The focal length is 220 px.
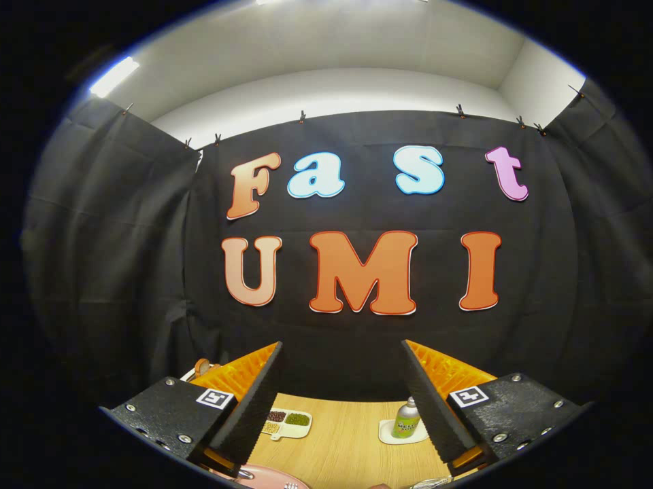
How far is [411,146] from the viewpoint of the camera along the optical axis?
744mm

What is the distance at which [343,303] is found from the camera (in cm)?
71.6

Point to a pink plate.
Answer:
(271, 477)

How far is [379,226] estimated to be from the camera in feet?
2.39

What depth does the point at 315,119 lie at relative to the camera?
89.8 cm

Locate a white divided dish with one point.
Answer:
(288, 422)

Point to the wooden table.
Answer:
(345, 441)

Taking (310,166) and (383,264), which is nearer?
(383,264)

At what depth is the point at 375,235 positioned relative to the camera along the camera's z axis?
0.72 meters

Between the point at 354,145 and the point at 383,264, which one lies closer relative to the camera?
the point at 383,264

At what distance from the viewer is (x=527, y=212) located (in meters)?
0.57

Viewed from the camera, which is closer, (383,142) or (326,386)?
(326,386)

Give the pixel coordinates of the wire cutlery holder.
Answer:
(431,482)

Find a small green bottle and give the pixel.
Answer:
[407,420]

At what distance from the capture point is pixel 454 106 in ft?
2.38

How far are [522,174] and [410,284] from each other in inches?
27.96

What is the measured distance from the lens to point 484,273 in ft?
1.94

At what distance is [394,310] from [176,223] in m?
1.02

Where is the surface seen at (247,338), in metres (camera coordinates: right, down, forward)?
(-0.335, 0.442, 0.809)

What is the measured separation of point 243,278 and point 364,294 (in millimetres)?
485

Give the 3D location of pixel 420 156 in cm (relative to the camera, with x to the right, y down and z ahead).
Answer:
(34.4, -38.7, 72.9)

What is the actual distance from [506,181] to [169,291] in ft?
4.91
